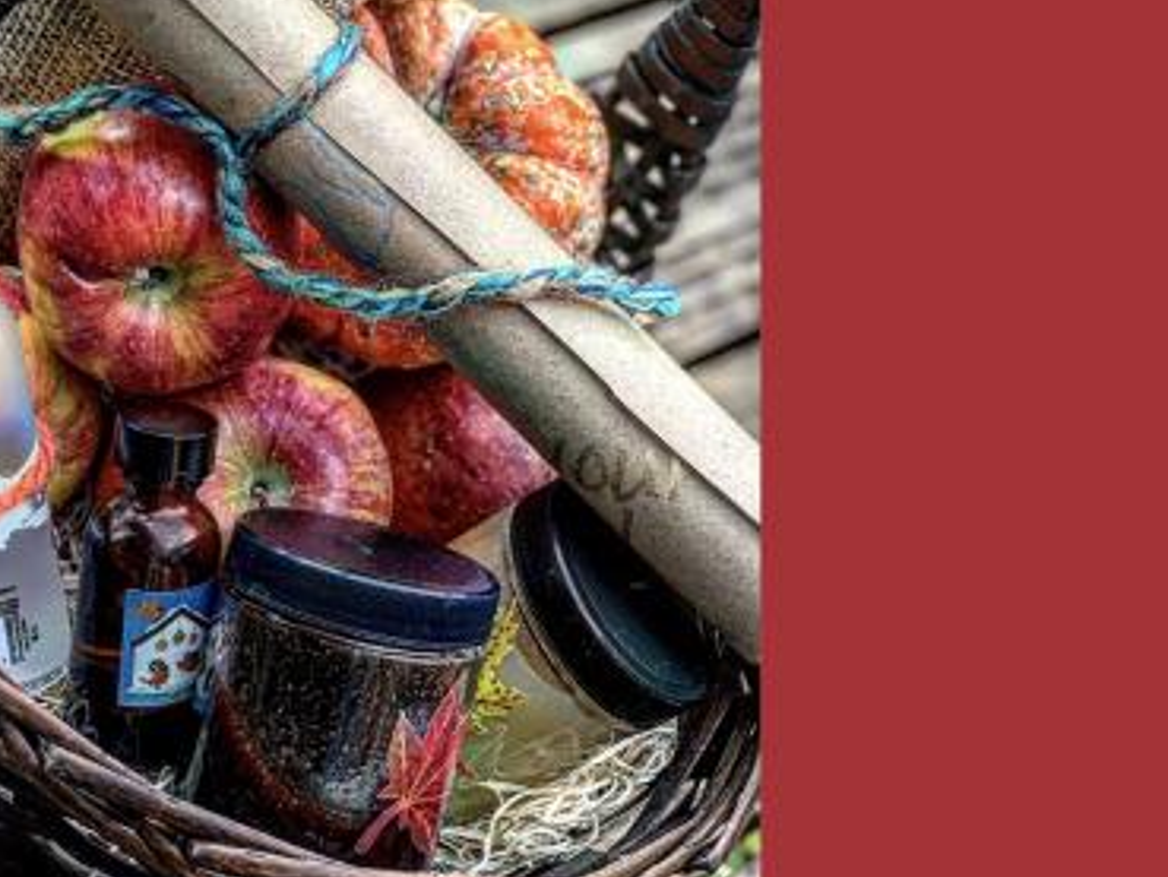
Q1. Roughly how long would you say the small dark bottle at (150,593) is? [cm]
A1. 9 cm or so.

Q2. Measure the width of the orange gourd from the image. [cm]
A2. I'd put it at 10 cm.

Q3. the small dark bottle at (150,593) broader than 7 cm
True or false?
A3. false

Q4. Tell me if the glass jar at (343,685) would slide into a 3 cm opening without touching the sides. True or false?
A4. false

